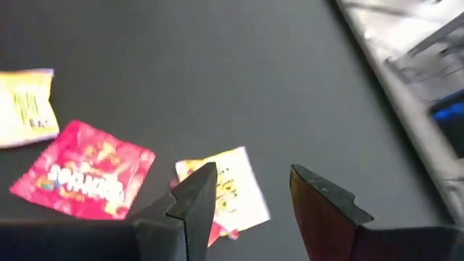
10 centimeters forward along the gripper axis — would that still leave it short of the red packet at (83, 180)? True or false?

false

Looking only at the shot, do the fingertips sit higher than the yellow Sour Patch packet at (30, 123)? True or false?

False.

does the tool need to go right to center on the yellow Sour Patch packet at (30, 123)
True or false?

false

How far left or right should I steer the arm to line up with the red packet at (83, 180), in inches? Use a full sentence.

The lateral move that lines the hand up with the red packet at (83, 180) is 5.5 inches left.

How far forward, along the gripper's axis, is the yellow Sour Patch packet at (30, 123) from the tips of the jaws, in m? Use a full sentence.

The along-axis distance from the fingertips to the yellow Sour Patch packet at (30, 123) works out to 0.090 meters.

